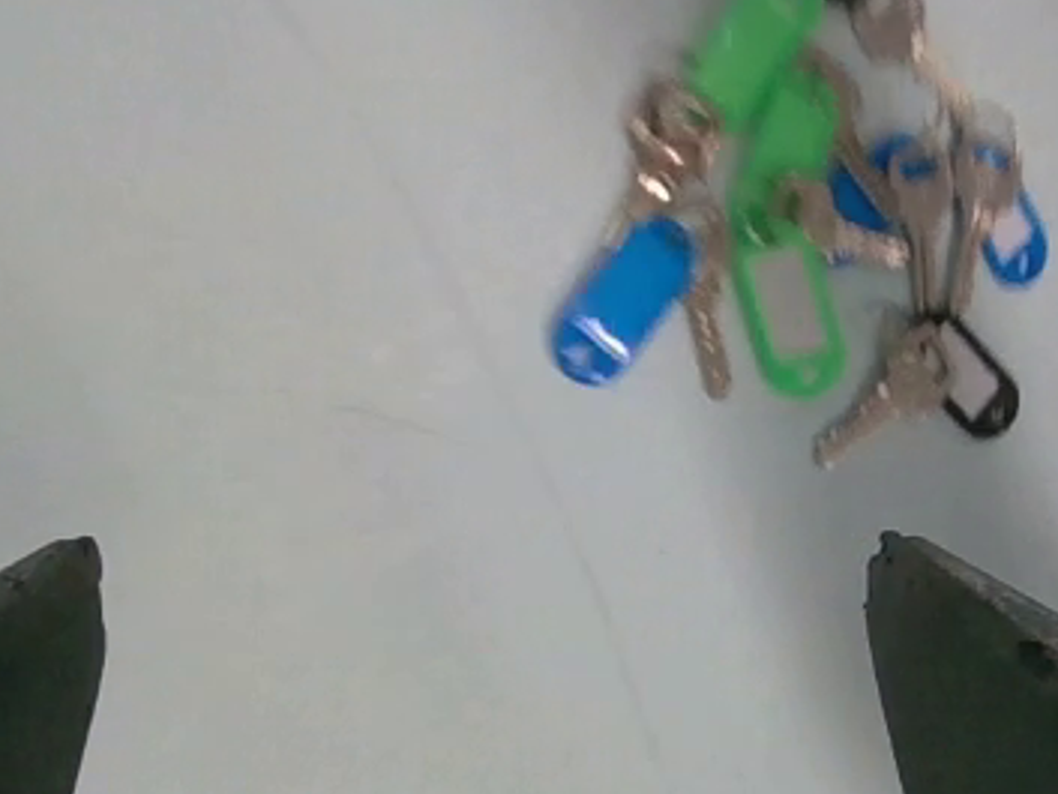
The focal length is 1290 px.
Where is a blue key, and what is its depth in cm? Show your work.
Pixel: (618, 307)
Edges: (565, 374), (681, 225)
Size in the image = sqrt((681 - 565)^2 + (374 - 225)^2) = 189 px
Physical size ≈ 4.9 cm
Distance = focal length * physical size / size in the image = 1290 * 4.9 / 189 = 33.4 cm
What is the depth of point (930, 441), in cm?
38.0
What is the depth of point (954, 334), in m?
0.372
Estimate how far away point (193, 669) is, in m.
0.293
